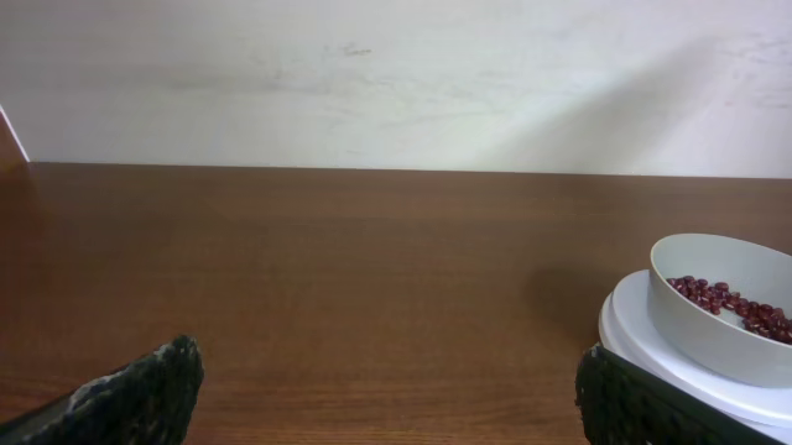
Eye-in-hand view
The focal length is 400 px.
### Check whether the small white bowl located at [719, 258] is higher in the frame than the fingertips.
Yes.

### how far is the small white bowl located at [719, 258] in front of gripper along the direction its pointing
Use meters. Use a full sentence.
Looking down the gripper's axis, the fingertips are behind the small white bowl located at [719, 258] by 0.198 meters.

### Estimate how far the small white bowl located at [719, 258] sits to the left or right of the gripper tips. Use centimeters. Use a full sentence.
The TCP must translate sideways to align with the small white bowl located at [719, 258], by 25.4 centimeters right.

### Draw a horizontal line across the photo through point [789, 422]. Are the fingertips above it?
Yes.

